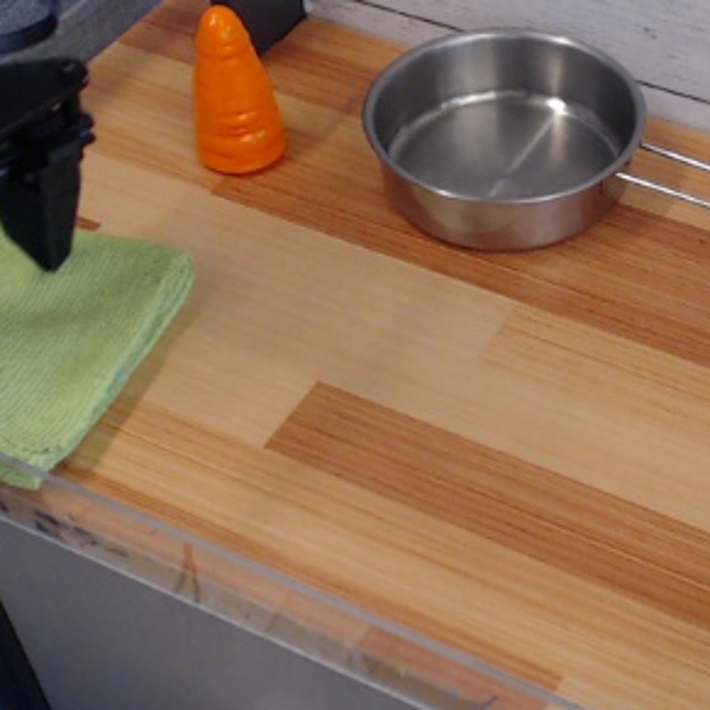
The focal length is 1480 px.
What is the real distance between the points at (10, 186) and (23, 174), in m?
0.017
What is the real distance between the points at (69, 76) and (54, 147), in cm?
2.1
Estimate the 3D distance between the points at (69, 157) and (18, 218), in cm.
4.1
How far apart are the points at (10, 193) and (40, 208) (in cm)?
1.7
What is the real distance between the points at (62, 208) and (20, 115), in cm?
4.0
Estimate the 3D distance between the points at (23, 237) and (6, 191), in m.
0.017
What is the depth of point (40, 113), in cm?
44.4
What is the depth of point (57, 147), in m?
0.442
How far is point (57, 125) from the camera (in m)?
0.446
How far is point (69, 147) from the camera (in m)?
0.445
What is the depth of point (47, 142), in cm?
44.2
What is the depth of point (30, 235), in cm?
47.3
